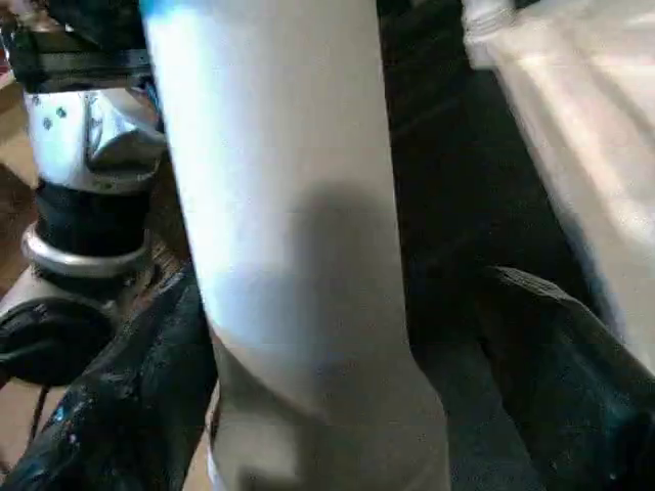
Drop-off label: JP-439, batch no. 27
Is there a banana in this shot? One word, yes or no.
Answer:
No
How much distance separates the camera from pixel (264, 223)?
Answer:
6.5 centimetres
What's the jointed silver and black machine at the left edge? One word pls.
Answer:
Robot
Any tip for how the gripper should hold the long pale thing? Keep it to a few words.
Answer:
Grip both sides evenly, gently.
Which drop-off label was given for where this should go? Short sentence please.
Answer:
The drop-off label is JP-439.
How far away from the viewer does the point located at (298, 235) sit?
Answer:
6.5 centimetres
